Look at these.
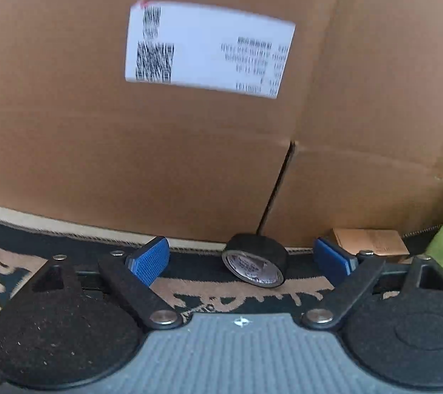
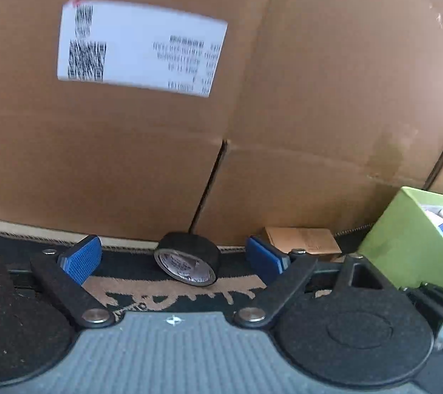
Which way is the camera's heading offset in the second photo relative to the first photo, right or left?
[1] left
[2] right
2
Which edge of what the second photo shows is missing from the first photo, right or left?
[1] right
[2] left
1
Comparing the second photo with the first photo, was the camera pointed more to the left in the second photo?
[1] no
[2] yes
1
